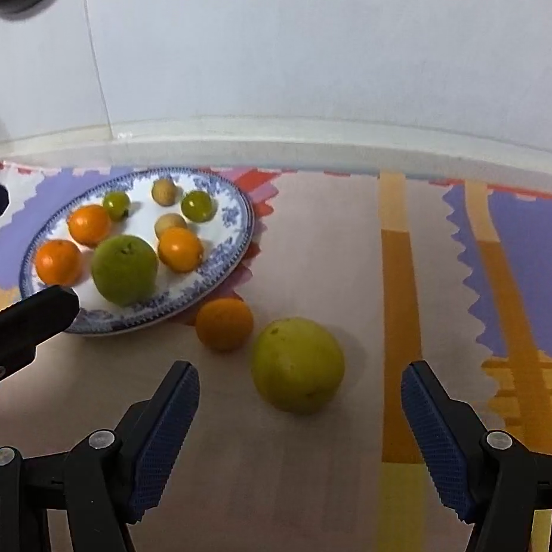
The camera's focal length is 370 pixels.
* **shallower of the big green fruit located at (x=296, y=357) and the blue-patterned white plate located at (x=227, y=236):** the big green fruit
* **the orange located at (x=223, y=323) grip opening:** 0.035m
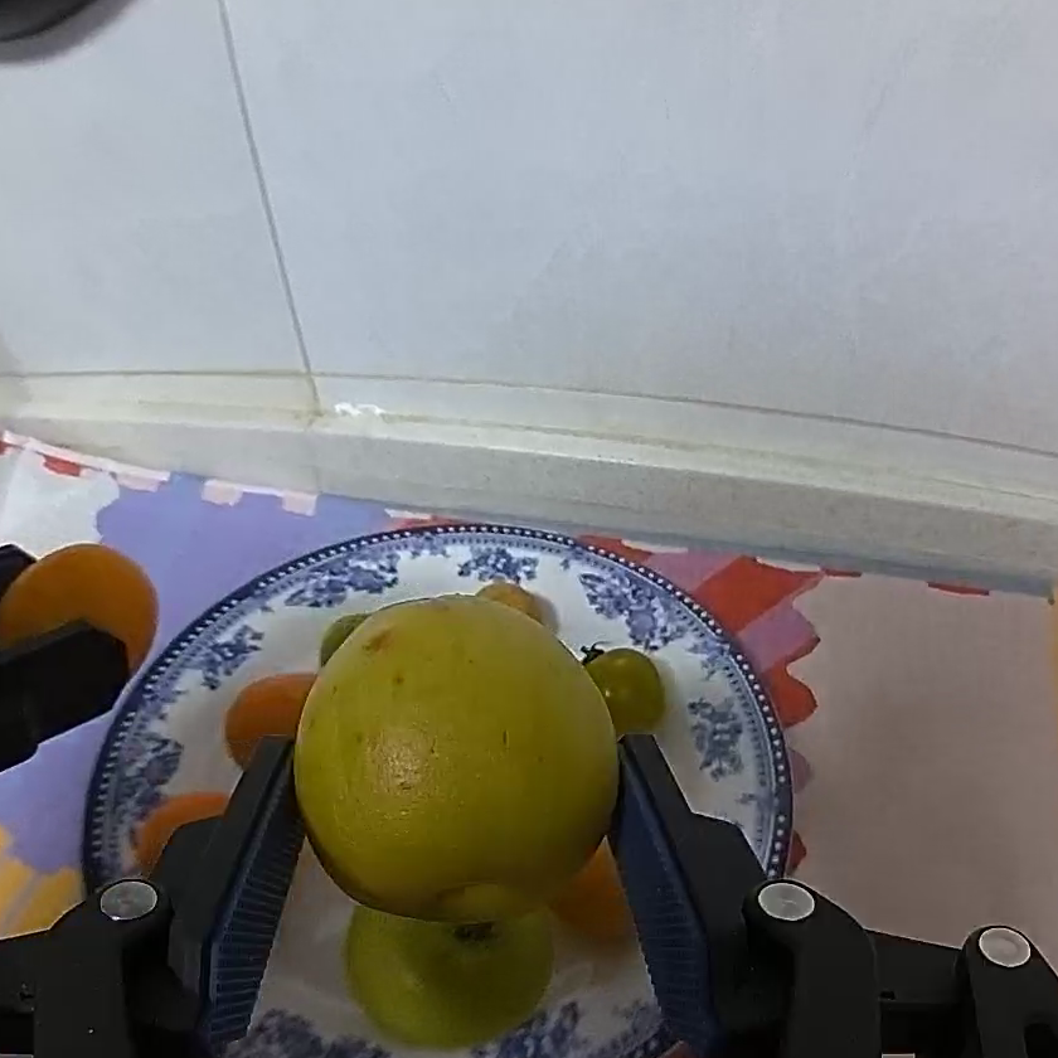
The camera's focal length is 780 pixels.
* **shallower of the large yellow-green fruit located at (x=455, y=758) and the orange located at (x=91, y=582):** the large yellow-green fruit
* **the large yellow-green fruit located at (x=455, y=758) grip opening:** 0.044m
